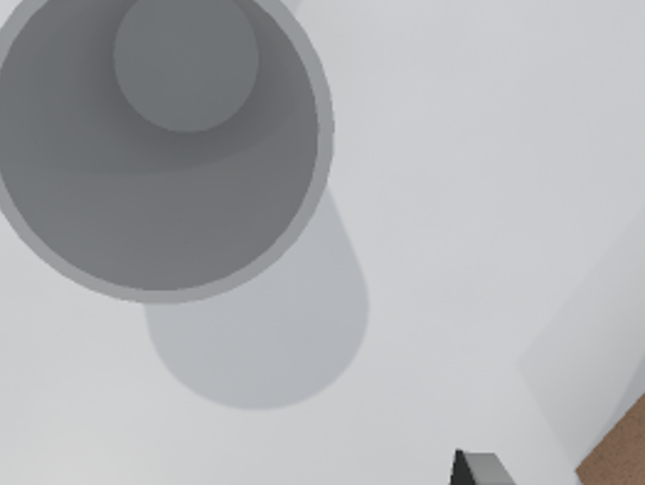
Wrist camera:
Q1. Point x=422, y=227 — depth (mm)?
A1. 300 mm.

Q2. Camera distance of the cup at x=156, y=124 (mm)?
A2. 279 mm.

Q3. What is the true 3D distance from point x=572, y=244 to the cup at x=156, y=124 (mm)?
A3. 134 mm.

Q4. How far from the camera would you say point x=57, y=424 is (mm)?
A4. 313 mm.

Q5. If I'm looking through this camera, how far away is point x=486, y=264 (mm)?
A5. 306 mm.

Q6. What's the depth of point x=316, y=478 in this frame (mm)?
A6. 327 mm.

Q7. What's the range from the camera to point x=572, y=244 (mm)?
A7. 306 mm.

